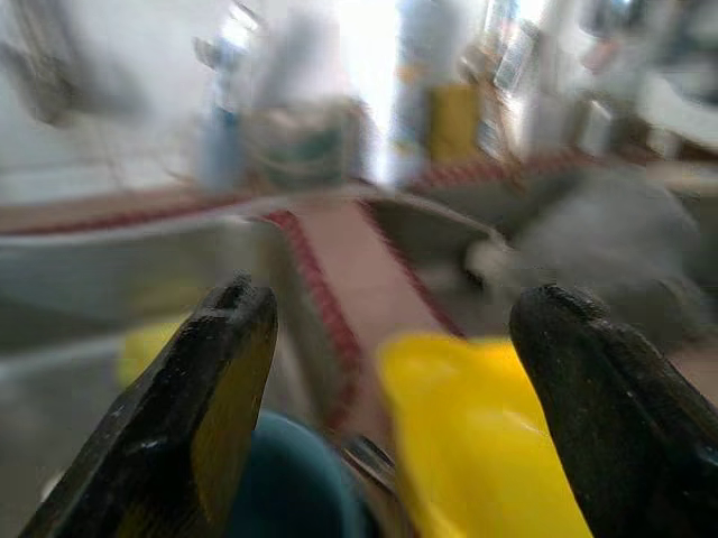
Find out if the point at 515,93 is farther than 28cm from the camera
Yep
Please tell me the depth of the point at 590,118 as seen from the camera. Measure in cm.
61.1cm
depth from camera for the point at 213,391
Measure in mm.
64mm
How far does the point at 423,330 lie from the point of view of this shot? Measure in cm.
32.8cm
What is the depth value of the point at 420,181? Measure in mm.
552mm
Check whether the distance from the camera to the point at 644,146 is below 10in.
Nope
